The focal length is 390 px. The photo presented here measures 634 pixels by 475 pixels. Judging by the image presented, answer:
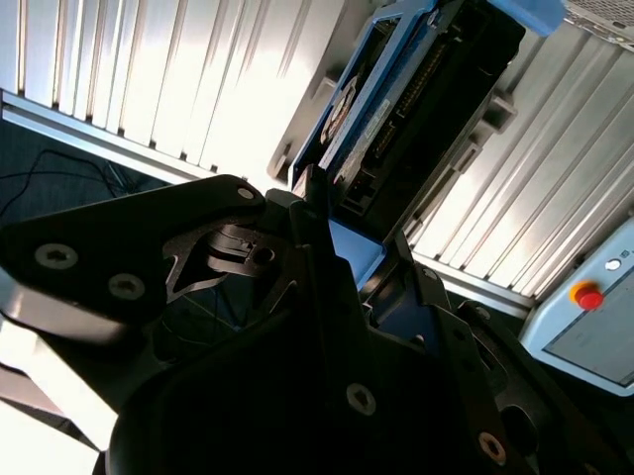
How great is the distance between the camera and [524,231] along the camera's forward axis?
512mm

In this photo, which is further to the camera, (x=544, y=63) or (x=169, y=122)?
(x=169, y=122)

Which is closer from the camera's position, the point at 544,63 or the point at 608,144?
the point at 544,63

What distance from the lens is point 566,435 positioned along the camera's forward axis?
88 millimetres

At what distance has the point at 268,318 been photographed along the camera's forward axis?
3.32 inches

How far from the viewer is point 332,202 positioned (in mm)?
142

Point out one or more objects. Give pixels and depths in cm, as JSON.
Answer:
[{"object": "red button", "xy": [586, 295], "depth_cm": 49.1}, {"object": "disk", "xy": [382, 94], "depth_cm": 14.0}]

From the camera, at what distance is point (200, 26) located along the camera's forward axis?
1.361ft

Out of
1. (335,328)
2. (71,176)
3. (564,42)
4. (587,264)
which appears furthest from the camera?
(71,176)

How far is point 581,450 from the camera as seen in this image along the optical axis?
0.283ft

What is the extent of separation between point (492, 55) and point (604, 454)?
10.9 centimetres

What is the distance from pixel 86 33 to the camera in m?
0.423

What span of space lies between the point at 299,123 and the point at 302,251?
1.247ft

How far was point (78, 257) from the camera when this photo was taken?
0.229 feet

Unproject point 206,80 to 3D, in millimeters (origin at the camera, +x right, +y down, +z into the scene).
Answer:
(-123, -175, 442)

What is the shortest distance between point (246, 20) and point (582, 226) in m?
0.481

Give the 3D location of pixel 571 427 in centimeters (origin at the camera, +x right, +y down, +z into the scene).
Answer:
(6.0, 4.5, 9.1)

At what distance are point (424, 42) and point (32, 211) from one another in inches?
70.58
